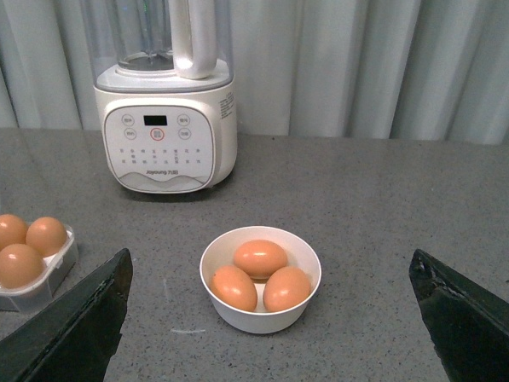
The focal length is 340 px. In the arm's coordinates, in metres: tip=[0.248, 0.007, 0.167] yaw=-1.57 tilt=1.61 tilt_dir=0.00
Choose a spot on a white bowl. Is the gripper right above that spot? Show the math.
White bowl: at (259, 321)
Going straight down, the gripper lands: below the picture
Offset right in the picture: about 0.009 m
Offset up in the picture: about 0.130 m
Picture right, in the arm's axes = (cos(yaw), sin(yaw)) = (cos(-1.57), sin(-1.57)) = (0.001, -1.000)
Picture up, in the arm's axes = (-sin(yaw), cos(yaw)) = (1.000, 0.001)
Move = offset right * picture right + offset up * picture up = 0.009 * (0.001, -1.000) + 0.130 * (1.000, 0.001) = (0.130, -0.009) m
New position = tip + move = (0.248, 0.007) + (0.130, -0.009) = (0.378, -0.002) m
Length of the move = sqrt(0.130^2 + (-0.009)^2) = 0.130 m
Lined up (within 0.02 m)? 0.130 >= 0.02, so no
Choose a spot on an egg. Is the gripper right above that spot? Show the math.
Egg: at (231, 284)
Going straight down, the gripper lands: below the picture
Offset right in the picture: about -0.016 m
Offset up in the picture: about 0.160 m
Picture right, in the arm's axes = (cos(yaw), sin(yaw)) = (cos(-1.57), sin(-1.57)) = (0.001, -1.000)
Picture up, in the arm's axes = (-sin(yaw), cos(yaw)) = (1.000, 0.001)
Move = offset right * picture right + offset up * picture up = -0.016 * (0.001, -1.000) + 0.160 * (1.000, 0.001) = (0.160, 0.016) m
New position = tip + move = (0.248, 0.007) + (0.160, 0.016) = (0.408, 0.023) m
Length of the move = sqrt(0.160^2 + 0.016^2) = 0.161 m
Lined up (within 0.02 m)? 0.161 >= 0.02, so no
